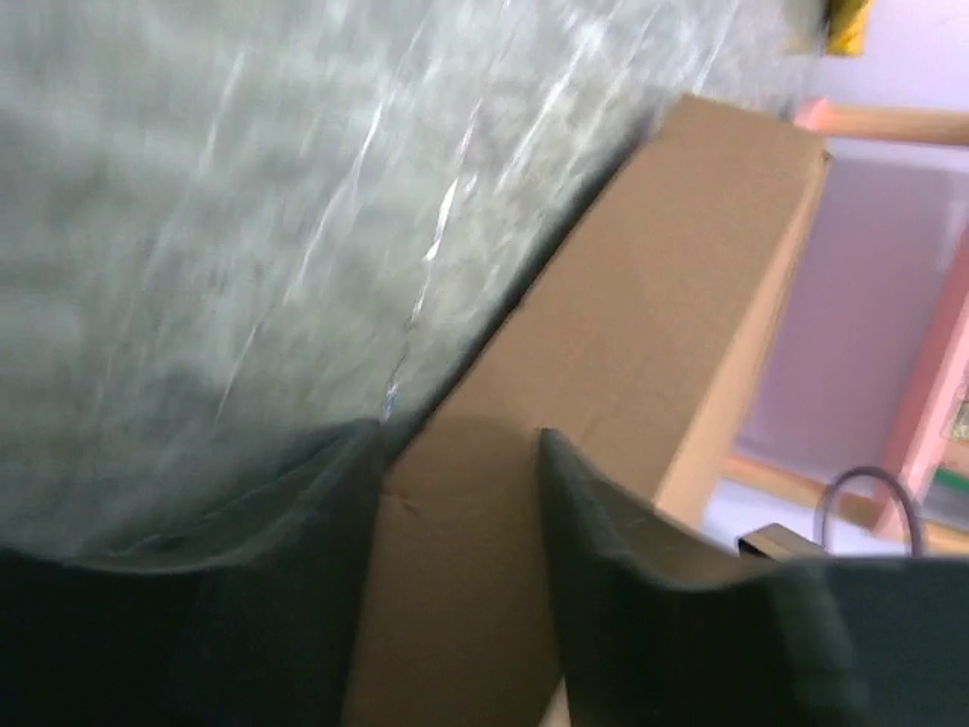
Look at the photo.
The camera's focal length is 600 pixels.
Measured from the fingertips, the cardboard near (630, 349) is 6.4 centimeters away.
